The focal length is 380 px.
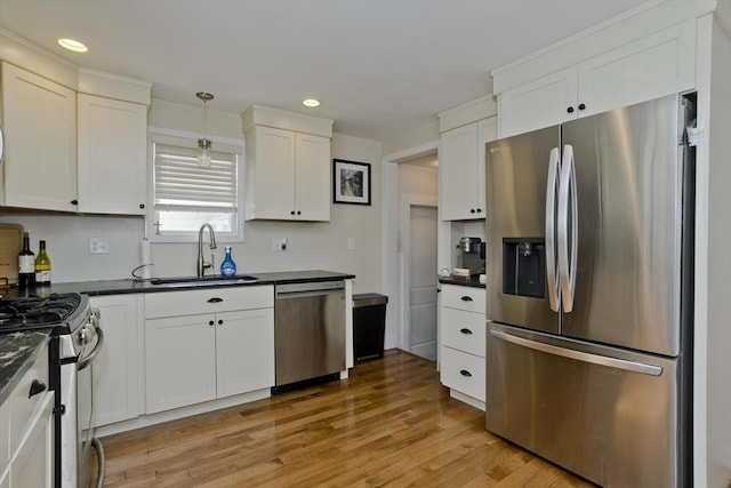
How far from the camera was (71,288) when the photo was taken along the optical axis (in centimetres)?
235

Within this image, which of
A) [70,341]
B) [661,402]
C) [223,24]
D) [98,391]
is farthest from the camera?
[98,391]

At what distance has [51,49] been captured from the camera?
2211mm

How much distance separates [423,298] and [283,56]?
3064 mm

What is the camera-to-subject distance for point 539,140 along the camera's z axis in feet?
6.82

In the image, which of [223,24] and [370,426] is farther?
[370,426]

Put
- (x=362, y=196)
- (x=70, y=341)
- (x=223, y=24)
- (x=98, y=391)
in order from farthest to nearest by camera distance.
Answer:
(x=362, y=196)
(x=98, y=391)
(x=223, y=24)
(x=70, y=341)

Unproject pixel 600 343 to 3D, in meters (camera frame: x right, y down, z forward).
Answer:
(1.14, 0.48, 1.84)

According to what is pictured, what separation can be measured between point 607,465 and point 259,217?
2818mm

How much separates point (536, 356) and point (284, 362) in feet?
6.04

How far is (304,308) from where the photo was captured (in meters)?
3.07

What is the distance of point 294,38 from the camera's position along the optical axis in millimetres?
2092

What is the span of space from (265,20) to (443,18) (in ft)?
2.97

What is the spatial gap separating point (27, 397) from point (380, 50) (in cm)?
221

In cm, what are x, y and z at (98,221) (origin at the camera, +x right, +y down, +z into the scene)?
(-195, -17, 275)

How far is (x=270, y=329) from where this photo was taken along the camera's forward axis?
2.93 meters

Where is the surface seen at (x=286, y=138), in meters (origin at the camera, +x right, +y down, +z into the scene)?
(-0.69, -0.92, 3.29)

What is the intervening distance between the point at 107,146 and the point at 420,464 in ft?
9.26

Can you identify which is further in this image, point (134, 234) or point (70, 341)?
point (134, 234)

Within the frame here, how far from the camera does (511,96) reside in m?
2.41

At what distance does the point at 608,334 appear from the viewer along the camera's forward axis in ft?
5.91

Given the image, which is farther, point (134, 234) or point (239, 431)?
point (134, 234)

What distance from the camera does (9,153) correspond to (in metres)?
2.07
